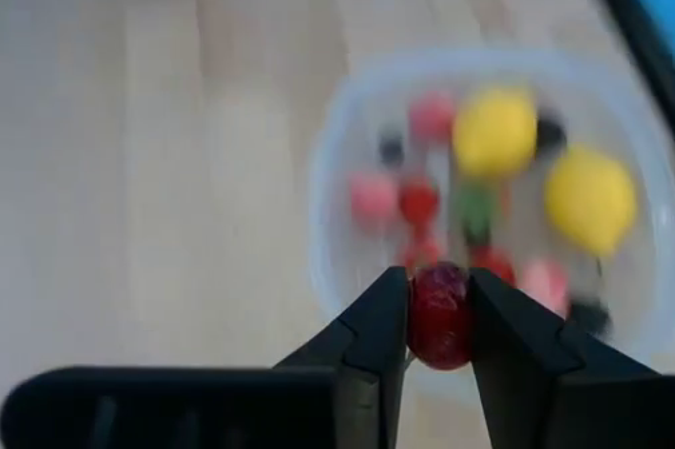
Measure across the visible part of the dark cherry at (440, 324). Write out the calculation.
True span ≈ 2.3 cm
Edge pixels: (440, 262), (440, 369)
Span in pixels = 369 - 262 = 107 px
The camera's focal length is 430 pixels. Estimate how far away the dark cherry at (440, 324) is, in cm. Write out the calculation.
Distance from the camera = focal length × true span / span in pixels = 430 × 2.3 / 107 = 9.2 cm
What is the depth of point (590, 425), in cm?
4.7
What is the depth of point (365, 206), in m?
0.235
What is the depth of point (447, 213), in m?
0.248
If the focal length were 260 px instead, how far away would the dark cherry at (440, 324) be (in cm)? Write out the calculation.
Distance from the camera = focal length × true span / span in pixels = 260 × 2.3 / 107 = 5.6 cm
